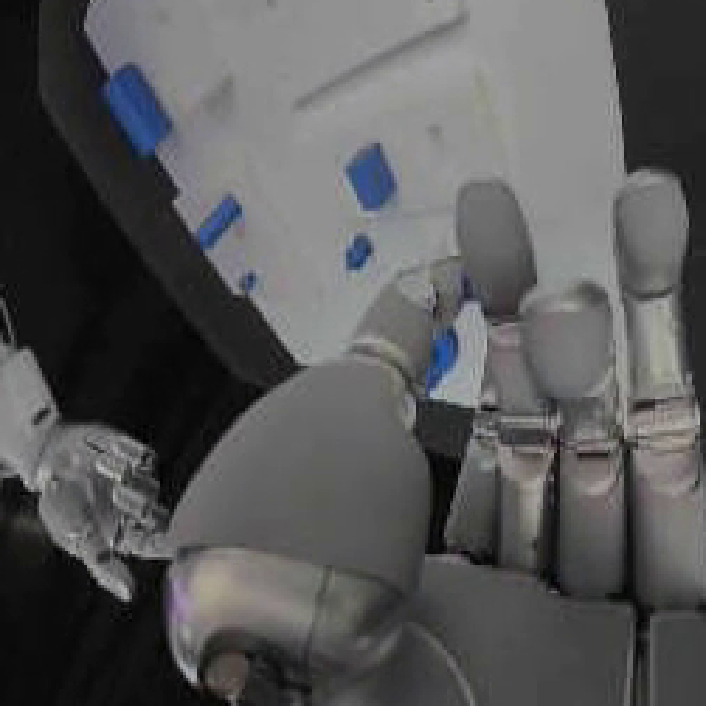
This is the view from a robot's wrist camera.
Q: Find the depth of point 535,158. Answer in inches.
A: 5
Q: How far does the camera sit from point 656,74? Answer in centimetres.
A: 9
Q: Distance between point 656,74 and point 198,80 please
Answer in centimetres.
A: 25
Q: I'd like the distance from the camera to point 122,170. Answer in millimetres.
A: 448
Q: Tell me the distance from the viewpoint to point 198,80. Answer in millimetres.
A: 219
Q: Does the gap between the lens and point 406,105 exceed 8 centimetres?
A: Yep
